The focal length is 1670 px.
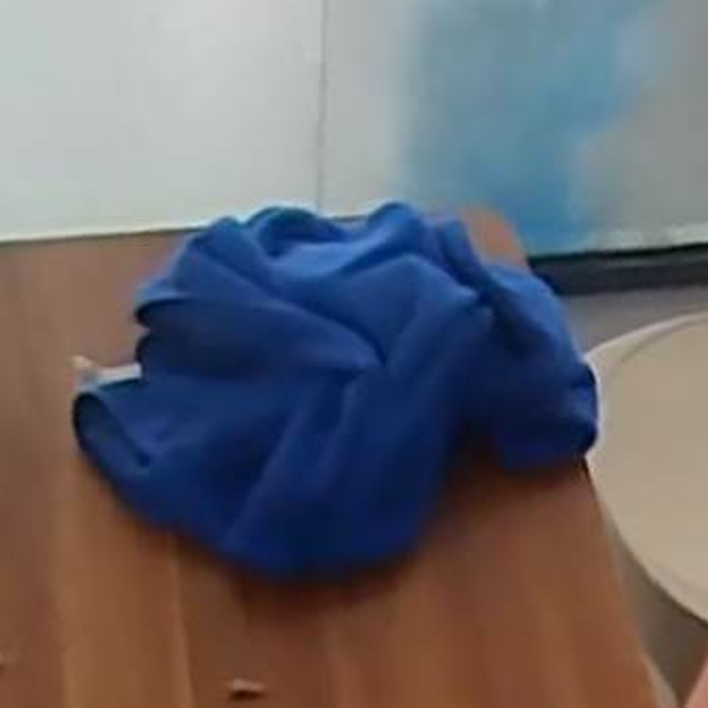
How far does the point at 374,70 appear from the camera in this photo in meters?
1.685

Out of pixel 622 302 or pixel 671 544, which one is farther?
pixel 622 302

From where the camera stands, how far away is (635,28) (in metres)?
1.640

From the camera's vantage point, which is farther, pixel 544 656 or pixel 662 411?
pixel 662 411

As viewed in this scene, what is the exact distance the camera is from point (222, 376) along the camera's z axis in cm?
73.1

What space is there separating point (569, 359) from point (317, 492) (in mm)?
142

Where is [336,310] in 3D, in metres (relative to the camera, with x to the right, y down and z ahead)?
(-0.008, -0.019, 0.715)

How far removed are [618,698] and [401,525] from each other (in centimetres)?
10.8

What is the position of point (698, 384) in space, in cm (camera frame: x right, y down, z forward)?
(23.5, 2.0, 114.2)

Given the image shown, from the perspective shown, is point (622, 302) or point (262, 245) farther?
point (622, 302)

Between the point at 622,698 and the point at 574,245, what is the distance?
1.281 m

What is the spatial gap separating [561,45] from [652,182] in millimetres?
259

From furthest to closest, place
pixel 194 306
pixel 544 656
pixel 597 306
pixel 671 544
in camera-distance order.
1. pixel 597 306
2. pixel 671 544
3. pixel 194 306
4. pixel 544 656

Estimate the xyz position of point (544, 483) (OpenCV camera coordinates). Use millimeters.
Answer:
(82, 56, 725)

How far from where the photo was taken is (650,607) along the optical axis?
107.1 cm

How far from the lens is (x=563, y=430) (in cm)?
73.0

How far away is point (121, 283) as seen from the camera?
859 millimetres

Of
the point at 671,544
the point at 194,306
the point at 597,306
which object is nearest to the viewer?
the point at 194,306

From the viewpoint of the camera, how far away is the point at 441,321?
698mm

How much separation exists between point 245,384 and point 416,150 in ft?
3.374

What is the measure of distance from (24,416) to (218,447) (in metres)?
0.103

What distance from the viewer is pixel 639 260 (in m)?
1.944

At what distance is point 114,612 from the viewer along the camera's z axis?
676 millimetres
